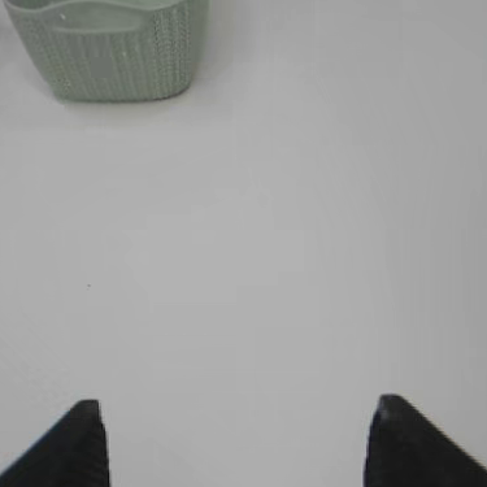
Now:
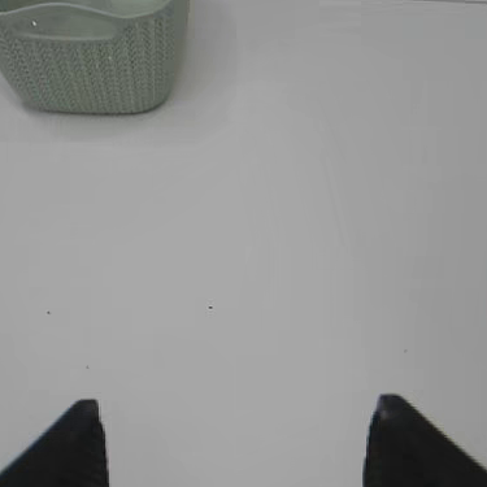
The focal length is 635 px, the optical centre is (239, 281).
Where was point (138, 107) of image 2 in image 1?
[163, 93]
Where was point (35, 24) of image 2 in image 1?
[65, 18]
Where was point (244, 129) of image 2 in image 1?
[266, 110]
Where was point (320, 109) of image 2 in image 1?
[338, 88]
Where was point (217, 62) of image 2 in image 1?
[238, 47]
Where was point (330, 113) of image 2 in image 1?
[348, 92]
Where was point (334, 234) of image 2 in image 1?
[354, 208]
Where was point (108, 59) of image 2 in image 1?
[134, 48]
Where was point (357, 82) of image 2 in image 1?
[374, 60]
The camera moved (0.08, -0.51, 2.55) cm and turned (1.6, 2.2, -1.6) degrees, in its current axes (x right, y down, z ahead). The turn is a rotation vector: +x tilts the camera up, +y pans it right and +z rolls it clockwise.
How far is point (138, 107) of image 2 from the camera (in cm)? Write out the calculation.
In image 1: (163, 93)
Lens distortion: small
Corrected for the turn = (163, 93) rotated by (-1.6, -2.2, 1.6) degrees = (144, 109)
Parallax in x = 144 - 138 = 6 px, too small to triangulate
Estimated depth ~ 50.9 cm
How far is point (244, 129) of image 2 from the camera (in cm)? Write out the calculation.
In image 1: (266, 110)
Lens distortion: small
Corrected for the turn = (266, 110) rotated by (-1.6, -2.2, 1.6) degrees = (246, 130)
Parallax in x = 246 - 244 = 2 px, too small to triangulate
Estimated depth ~ 50.9 cm
